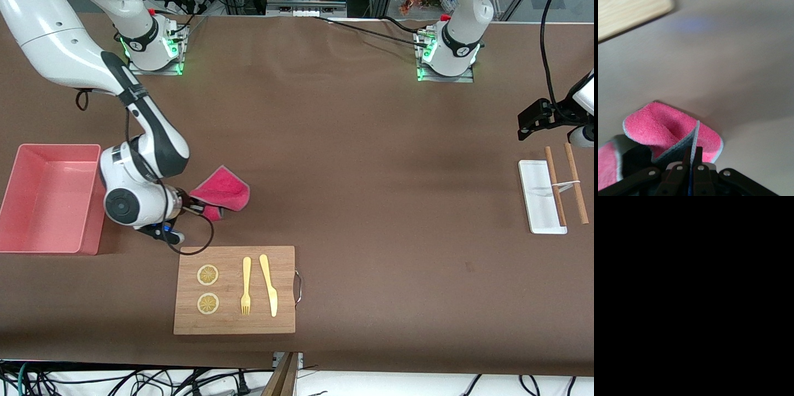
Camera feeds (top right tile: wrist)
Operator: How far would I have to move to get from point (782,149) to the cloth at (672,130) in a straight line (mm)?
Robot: Roughly 162mm.
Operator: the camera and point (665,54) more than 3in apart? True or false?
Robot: true
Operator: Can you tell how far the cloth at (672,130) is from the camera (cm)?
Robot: About 18.8cm.
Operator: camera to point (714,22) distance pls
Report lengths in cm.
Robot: 15.0cm from the camera.
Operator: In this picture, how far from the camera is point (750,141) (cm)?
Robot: It's about 21.5cm away.
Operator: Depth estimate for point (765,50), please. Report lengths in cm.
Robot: Its depth is about 16.0cm.
